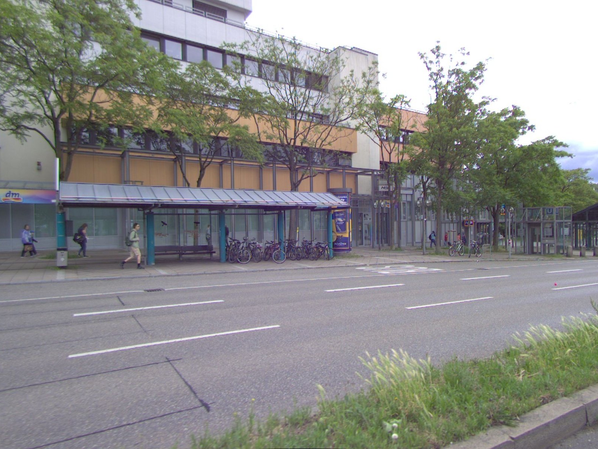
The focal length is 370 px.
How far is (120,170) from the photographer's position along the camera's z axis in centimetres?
2433

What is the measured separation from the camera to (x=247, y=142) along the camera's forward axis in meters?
19.1

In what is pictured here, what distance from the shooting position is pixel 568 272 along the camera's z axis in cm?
1444

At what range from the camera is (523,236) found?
2742 centimetres

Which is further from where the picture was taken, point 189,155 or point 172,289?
point 189,155

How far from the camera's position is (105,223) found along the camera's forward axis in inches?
949

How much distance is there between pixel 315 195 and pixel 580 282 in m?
12.4

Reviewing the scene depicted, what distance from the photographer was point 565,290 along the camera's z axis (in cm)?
965

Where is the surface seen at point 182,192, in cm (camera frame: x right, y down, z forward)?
(-508, -134, 1627)

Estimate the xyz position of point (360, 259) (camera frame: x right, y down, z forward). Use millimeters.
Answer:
(3262, 1821, 19578)

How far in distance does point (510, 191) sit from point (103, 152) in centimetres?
2781

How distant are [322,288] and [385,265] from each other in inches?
332

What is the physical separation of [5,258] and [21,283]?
682 centimetres

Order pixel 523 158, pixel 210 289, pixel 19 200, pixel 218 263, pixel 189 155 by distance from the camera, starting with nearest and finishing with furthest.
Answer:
pixel 210 289
pixel 218 263
pixel 19 200
pixel 189 155
pixel 523 158

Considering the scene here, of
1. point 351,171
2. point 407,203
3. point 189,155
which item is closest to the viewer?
point 189,155

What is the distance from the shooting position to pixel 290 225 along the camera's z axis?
83.8ft

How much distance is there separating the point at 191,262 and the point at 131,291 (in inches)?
252

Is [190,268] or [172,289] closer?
[172,289]

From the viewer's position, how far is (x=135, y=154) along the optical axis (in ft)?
81.2

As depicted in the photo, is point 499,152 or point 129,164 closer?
point 129,164

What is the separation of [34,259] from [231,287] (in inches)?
435

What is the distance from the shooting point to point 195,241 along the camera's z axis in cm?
2200

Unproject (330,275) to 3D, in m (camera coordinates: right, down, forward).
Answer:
(1.15, 1.79, 13.30)
